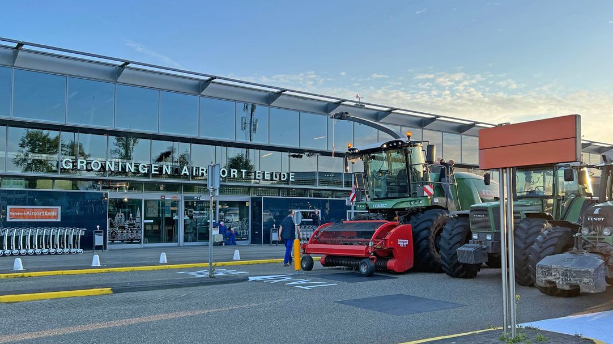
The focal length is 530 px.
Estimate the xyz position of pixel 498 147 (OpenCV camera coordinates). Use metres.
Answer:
(2.30, -0.30, 6.31)

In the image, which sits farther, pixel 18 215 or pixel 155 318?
pixel 18 215

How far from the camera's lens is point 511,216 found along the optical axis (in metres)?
6.22

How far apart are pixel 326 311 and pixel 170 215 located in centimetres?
1955

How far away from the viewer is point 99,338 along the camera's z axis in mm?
6885

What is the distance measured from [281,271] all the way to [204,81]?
14.1m

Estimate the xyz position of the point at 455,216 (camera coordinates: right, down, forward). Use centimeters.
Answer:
(408, 123, 1444)

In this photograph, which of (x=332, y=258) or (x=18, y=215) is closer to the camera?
(x=332, y=258)

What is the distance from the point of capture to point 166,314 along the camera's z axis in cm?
851

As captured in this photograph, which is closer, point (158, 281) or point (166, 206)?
point (158, 281)

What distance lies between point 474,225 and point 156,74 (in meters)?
18.1

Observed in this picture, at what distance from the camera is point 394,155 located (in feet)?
52.1

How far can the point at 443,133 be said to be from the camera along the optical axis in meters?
35.7

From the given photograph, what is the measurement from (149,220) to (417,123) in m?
17.9

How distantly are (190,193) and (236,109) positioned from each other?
16.6 feet

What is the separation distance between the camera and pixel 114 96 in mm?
24432

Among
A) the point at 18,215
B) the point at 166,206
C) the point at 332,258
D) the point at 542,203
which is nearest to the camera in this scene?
the point at 542,203

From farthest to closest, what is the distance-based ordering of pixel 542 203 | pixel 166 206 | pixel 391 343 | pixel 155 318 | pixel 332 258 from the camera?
pixel 166 206
pixel 332 258
pixel 542 203
pixel 155 318
pixel 391 343

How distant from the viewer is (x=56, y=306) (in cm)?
932

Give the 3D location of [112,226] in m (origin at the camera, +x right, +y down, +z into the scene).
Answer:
(-9.11, 2.55, 24.73)

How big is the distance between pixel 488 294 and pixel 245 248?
54.2 feet

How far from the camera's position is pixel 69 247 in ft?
73.3

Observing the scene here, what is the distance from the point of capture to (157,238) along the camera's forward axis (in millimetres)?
26382
